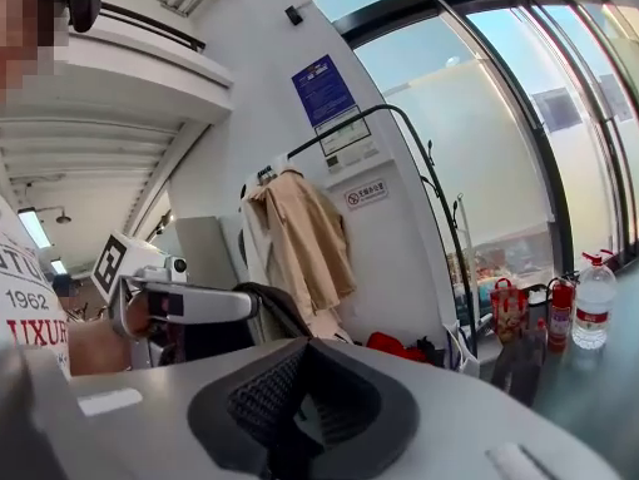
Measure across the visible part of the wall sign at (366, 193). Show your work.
True size ≈ 25.1 cm
Endpoints: (346, 201), (386, 186)
Apparent size = √((386 − 346)² + (201 − 186)²) = 43 px
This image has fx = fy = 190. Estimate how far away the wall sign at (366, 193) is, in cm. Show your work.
Depth = focal length × true size / apparent size = 190 × 25.1 / 43 = 110.9 cm
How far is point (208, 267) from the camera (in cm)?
142.4
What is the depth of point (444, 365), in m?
0.839
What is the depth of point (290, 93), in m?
1.113
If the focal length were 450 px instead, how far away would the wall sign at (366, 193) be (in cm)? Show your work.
Depth = focal length × true size / apparent size = 450 × 25.1 / 43 = 262.7 cm
